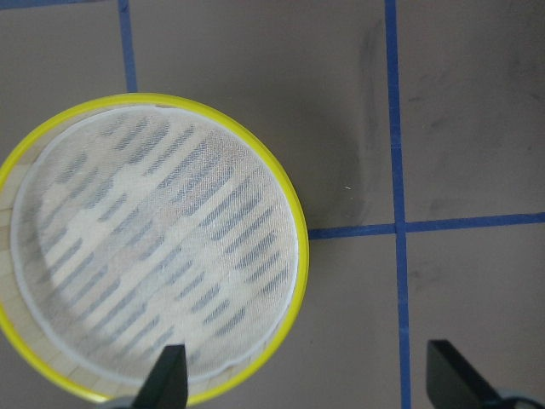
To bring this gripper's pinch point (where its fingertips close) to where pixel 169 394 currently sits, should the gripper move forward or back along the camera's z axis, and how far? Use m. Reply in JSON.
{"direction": "back", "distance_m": 0.039}

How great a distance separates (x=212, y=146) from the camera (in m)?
0.28

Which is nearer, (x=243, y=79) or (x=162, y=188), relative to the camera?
(x=162, y=188)

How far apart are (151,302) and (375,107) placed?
25.6cm

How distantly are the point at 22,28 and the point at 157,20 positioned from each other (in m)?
0.13

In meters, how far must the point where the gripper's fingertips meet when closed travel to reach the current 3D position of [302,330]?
0.24

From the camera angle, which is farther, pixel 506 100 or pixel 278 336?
pixel 506 100

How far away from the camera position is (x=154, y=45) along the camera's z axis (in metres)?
0.36

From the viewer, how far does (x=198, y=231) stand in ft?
0.95

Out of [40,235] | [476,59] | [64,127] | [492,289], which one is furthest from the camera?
[492,289]

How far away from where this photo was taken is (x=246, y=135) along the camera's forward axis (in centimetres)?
24.6

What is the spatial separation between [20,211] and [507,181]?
410 millimetres

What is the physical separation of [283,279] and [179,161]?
11.4 centimetres

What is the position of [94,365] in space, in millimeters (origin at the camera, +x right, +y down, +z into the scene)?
(-139, 125, 299)

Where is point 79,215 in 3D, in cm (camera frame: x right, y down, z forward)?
(-14.6, 1.0, 28.9)

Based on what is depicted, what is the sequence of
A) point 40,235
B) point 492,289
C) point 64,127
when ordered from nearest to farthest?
1. point 64,127
2. point 40,235
3. point 492,289

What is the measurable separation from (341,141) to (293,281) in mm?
146

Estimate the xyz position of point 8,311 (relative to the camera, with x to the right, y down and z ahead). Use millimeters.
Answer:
(-188, 77, 273)

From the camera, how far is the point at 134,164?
0.28m

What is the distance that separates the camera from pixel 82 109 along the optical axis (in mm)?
249

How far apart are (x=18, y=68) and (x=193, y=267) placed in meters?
0.26

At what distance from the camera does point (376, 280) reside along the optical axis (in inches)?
15.03

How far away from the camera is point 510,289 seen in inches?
14.97

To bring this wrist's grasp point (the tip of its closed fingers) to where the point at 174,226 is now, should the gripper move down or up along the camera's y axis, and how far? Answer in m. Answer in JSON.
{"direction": "up", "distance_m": 0.042}

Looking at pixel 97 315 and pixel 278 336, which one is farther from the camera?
pixel 97 315

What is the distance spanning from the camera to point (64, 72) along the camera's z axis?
1.194ft

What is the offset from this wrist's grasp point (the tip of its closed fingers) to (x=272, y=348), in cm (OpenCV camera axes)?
(-1.4, 4.0, 10.9)
